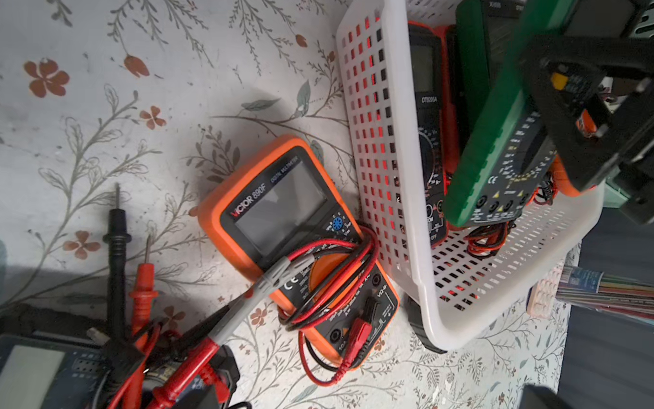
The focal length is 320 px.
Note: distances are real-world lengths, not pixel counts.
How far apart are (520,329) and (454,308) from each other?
35.2 centimetres

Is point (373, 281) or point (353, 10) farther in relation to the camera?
point (373, 281)

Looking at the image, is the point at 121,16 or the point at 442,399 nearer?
the point at 121,16

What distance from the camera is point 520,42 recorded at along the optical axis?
0.17m

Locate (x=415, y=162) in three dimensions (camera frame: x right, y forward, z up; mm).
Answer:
(50, 177, 22)

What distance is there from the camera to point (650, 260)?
56.6 cm

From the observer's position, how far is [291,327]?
0.708 feet

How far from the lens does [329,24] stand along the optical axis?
0.862ft

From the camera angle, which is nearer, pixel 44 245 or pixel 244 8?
pixel 44 245

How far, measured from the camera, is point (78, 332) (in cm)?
16.9

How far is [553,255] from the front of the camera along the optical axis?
0.964 feet

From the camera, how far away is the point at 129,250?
0.20 m

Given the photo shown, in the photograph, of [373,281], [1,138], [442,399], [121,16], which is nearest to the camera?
[1,138]

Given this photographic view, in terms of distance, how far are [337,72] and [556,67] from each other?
0.520 ft

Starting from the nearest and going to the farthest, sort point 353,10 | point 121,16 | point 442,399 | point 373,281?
point 121,16
point 353,10
point 373,281
point 442,399

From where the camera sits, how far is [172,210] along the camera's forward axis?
0.21 metres

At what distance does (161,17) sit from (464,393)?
0.48m

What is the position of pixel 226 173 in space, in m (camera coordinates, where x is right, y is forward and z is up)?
(-0.065, 0.227, 0.019)

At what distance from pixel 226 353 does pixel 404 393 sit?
232 millimetres

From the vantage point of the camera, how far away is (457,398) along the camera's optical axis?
15.65 inches

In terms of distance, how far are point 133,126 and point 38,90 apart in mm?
39

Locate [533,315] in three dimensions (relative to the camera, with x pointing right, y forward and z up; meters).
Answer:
(0.348, 0.496, -0.175)

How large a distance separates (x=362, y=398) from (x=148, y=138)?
274 millimetres
